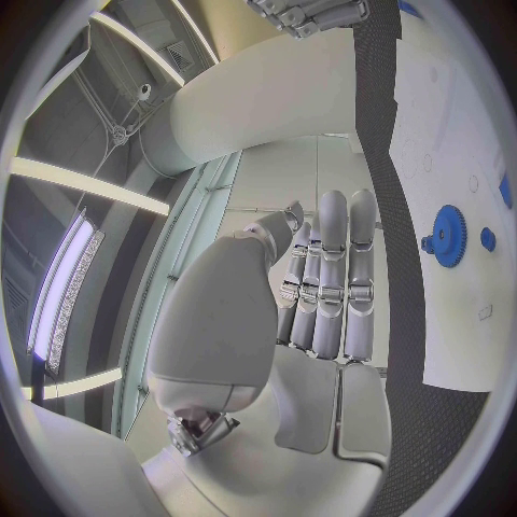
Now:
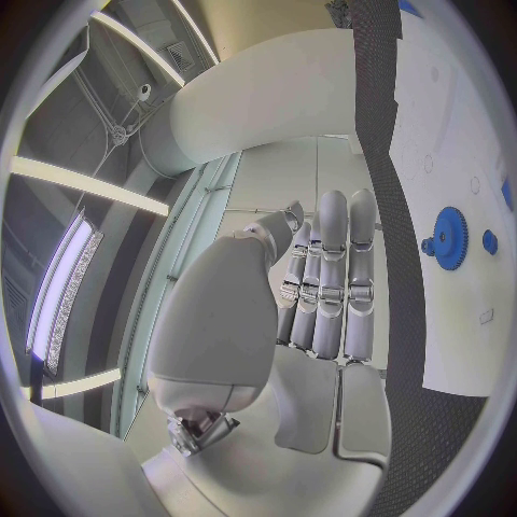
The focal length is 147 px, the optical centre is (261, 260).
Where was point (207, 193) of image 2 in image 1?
[207, 192]
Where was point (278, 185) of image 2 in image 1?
[278, 185]
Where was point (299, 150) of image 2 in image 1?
[300, 149]
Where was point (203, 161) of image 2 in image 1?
[203, 160]
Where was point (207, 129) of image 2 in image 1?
[207, 129]
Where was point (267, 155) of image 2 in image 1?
[267, 155]
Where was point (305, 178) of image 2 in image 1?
[305, 177]
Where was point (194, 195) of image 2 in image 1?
[194, 195]
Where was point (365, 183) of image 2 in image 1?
[365, 182]
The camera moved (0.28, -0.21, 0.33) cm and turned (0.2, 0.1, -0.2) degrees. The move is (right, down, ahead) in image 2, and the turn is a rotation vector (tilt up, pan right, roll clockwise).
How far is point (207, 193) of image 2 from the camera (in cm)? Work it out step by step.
Match in image 1: (207, 192)
Lens distortion: too large to triangulate
Estimated depth ≈ 200.6 cm
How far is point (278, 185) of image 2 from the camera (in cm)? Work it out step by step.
Match in image 1: (278, 185)
Lens distortion: too large to triangulate
Estimated depth ≈ 137.0 cm
